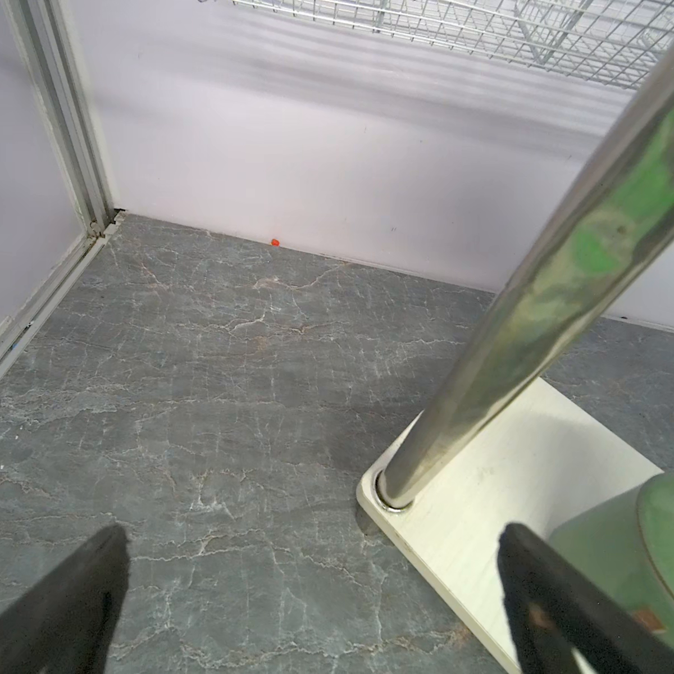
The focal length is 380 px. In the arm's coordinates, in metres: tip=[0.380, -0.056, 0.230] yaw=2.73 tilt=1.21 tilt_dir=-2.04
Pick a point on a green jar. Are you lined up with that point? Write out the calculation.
Green jar: at (672, 546)
Where the gripper would land, going straight down: (257, 641)
Error right in the picture ≈ 0.184 m
Error up in the picture ≈ 0.021 m
Picture right, in the arm's axes = (cos(yaw), sin(yaw)) = (cos(2.73), sin(2.73)) = (-0.916, 0.400)
Picture up, in the arm's axes = (-sin(yaw), cos(yaw)) = (-0.400, -0.916)
Move = error right · picture right + error up · picture up = 0.184 · (-0.916, 0.400) + 0.021 · (-0.400, -0.916) = (-0.177, 0.054) m
Goal = tip + move = (0.380, -0.056) + (-0.177, 0.054) = (0.203, -0.002) m
Distance to move = √((-0.177)² + 0.054²) = 0.185 m
Lined up (within 0.02 m)? 0.185 ≥ 0.02, so no
